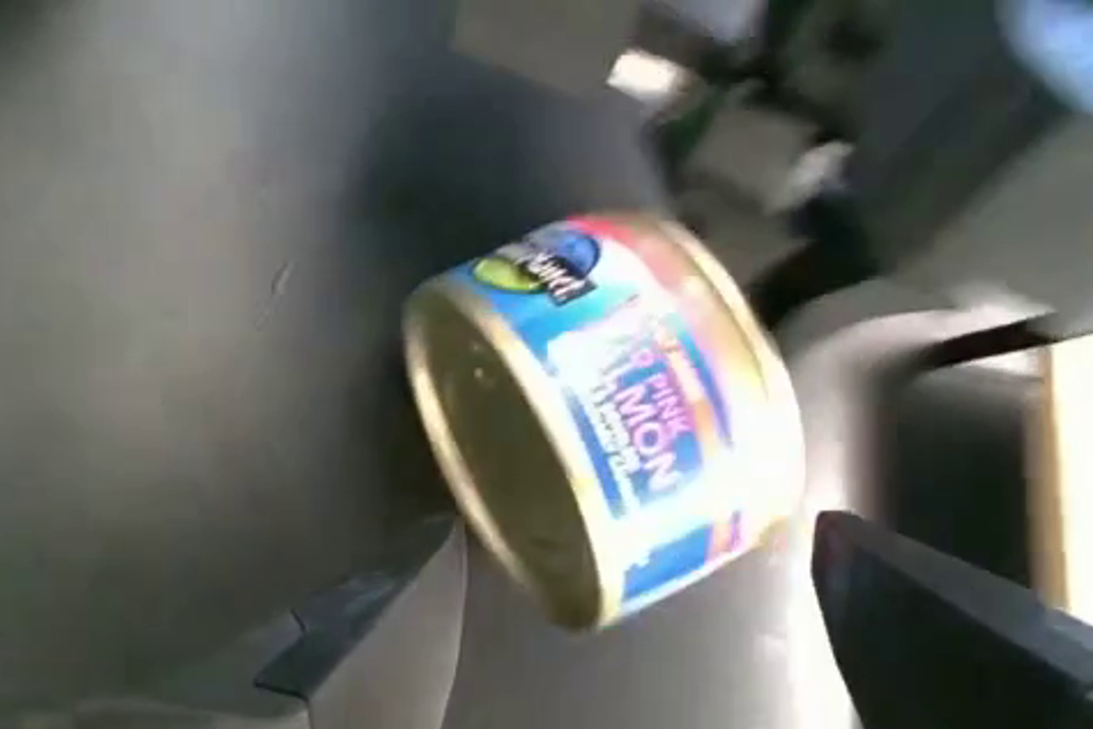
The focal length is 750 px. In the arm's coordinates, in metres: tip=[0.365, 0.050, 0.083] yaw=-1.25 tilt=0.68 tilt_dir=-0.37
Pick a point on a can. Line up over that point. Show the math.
Can: at (601, 415)
Going straight down, the gripper lands at: (606, 544)
Offset right in the image: about -0.003 m
Offset up in the image: about 0.021 m
Image right, in the arm's axes = (cos(yaw), sin(yaw)) = (cos(-1.25), sin(-1.25)) = (0.315, -0.949)
Image up, in the arm's axes = (-sin(yaw), cos(yaw)) = (0.949, 0.315)
Move = offset right * image right + offset up * image up = -0.003 * (0.315, -0.949) + 0.021 * (0.949, 0.315) = (0.019, 0.009) m
Goal = tip + move = (0.365, 0.050) + (0.019, 0.009) = (0.384, 0.059) m
Length of the move = sqrt(0.019^2 + 0.009^2) = 0.021 m
Lined up already (within 0.02 m)? 0.021 >= 0.02, so no
